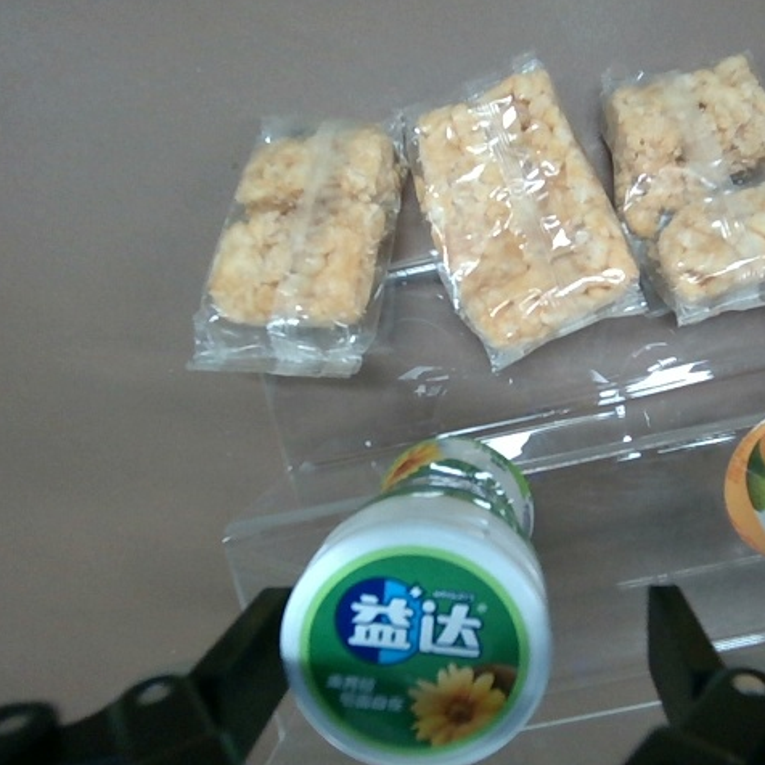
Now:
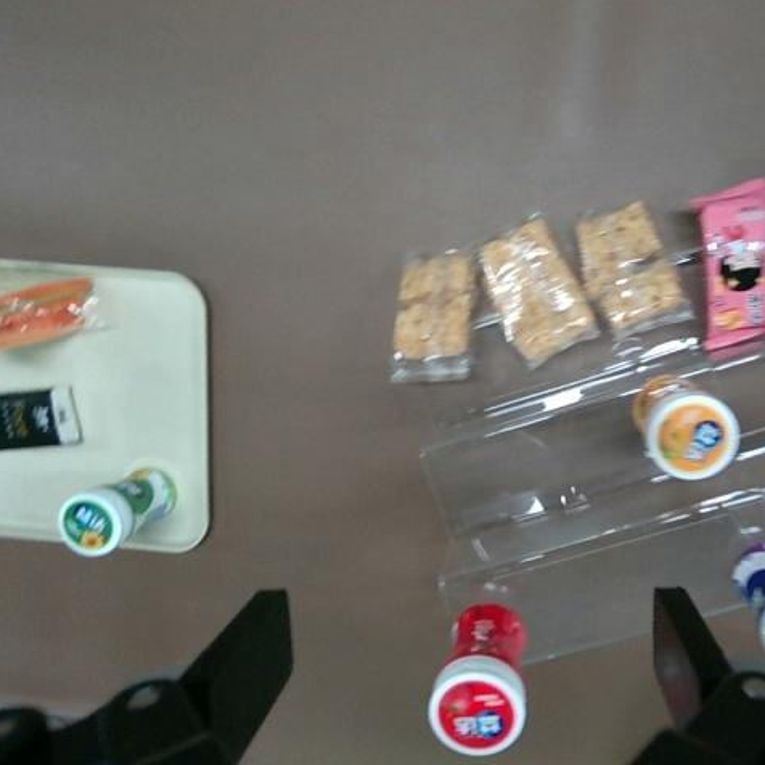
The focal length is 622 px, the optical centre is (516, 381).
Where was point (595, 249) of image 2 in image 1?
[649, 137]
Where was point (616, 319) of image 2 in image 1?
[685, 278]
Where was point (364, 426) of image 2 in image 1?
[161, 454]
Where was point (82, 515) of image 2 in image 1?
out of view
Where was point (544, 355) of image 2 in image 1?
[525, 343]
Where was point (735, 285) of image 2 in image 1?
out of view
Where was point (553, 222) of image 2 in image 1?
[564, 91]
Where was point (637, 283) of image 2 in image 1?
[736, 208]
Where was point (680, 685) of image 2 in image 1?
on the gripper
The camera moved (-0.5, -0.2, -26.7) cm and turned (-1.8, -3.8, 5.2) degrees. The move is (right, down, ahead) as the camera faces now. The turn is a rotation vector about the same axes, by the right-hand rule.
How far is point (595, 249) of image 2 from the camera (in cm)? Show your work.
Same point in image 1: (649, 137)
Lens distortion: small
Without the rotation = (649, 137) rotated by (1.8, 3.8, -5.2) degrees = (670, 97)
Parallax in y = 97 - 249 = -152 px
Pixels from centre = 97 - 381 = -284 px
Depth = (focal length * move down - pixels from centre * move ahead) / parallax = (622 * (-0.2) - (-284) * (-26.7)) / (-152) = (-124.4 - 7582.8) / (-152) = -7707.2 / (-152) = 50.7 cm
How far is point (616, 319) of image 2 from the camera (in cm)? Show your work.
Same point in image 1: (685, 278)
Lens distortion: small
Without the rotation = (685, 278) rotated by (1.8, 3.8, -5.2) degrees = (720, 238)
Parallax in x = 720 - 616 = 104 px
Pixels from centre = 720 - 516 = 204 px
Depth = (focal length * move right - pixels from centre * move ahead) / parallax = (622 * (-0.5) - 204 * (-26.7)) / 104 = (-311 - (-5446.8)) / 104 = 5135.8 / 104 = 49.4 cm
